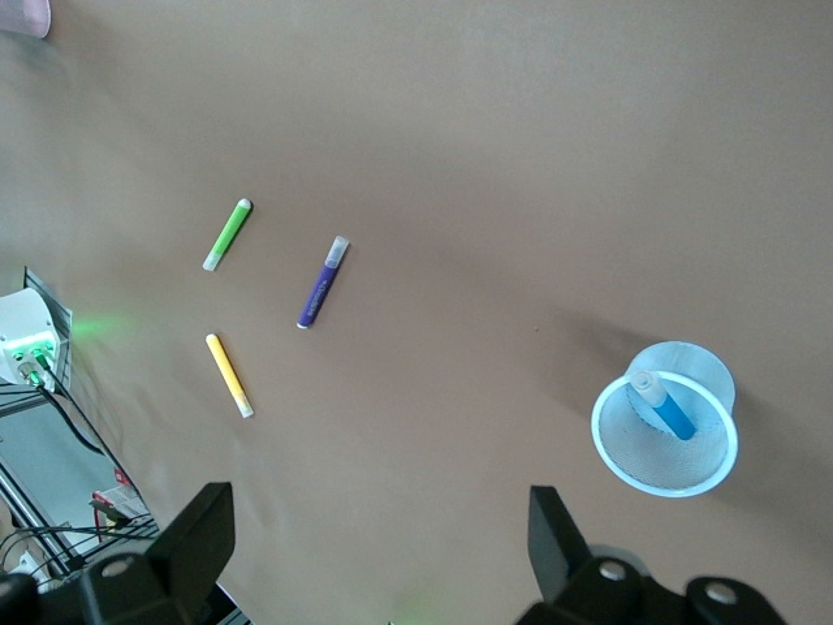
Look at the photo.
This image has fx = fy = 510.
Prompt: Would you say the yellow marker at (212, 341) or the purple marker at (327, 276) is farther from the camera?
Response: The yellow marker is the more distant one.

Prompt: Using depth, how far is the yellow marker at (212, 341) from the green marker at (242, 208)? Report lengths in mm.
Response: Around 214 mm.

